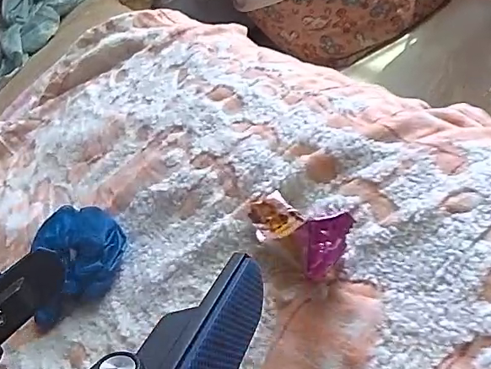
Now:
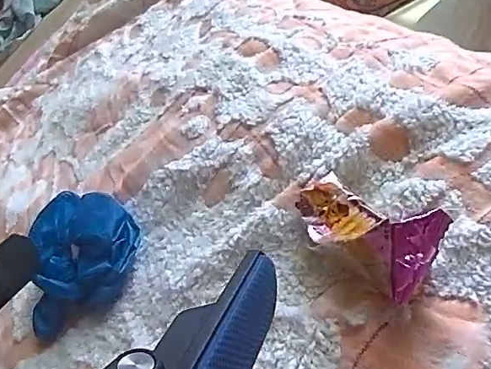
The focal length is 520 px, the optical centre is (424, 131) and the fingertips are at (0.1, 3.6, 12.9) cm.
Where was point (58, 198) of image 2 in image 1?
[59, 211]
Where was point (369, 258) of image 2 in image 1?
[297, 252]
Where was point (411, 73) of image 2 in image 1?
[344, 116]
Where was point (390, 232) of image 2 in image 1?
[308, 228]
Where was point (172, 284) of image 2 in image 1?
[152, 279]
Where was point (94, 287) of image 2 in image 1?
[88, 283]
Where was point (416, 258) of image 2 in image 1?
[326, 245]
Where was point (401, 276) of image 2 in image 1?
[314, 258]
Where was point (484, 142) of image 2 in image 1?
[392, 167]
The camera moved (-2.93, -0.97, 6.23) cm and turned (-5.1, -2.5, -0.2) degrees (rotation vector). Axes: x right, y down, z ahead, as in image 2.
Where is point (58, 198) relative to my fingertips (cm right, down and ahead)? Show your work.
Match in image 1: (59, 211)
Lens distortion: too large to triangulate
Estimated depth ≈ 22.4 cm
Right of the camera ≈ -19.5 cm
Down from the camera ≈ 3.5 cm
From the fingertips = (right, down, depth) - fingertips = (-19.5, 3.5, 22.4) - (0.1, 3.6, 12.9) = (-19.6, -0.1, 9.5) cm
Between the fingers? no
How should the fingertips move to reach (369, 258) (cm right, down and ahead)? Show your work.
Match in image 1: (297, 252)
Lens distortion: small
Corrected for the turn = (297, 252) rotated by (5.1, 2.5, 0.2) degrees = (322, 203)
Disparity in y = 203 - 258 = -55 px
Pixels from centre = 203 - 131 = 72 px
Depth = (focal length × move down - pixels from centre × move ahead) / disparity = (520 × (-0.97) - 72 × 6.23) / (-55) = (-504.4 - 448.56) / (-55) = -952.96 / (-55) = 17.3 cm
Right of the camera = (x - centre x) × depth / focal length = (369 - 424) × 17.3 / 520 = -1.8 cm
Down from the camera = (y - centre y) × depth / focal length = (258 - 131) × 17.3 / 520 = 4.2 cm
From the fingertips = (right, down, depth) - fingertips = (-1.8, 4.2, 17.3) - (0.1, 3.6, 12.9) = (-1.9, 0.6, 4.4) cm
Between the fingers? no
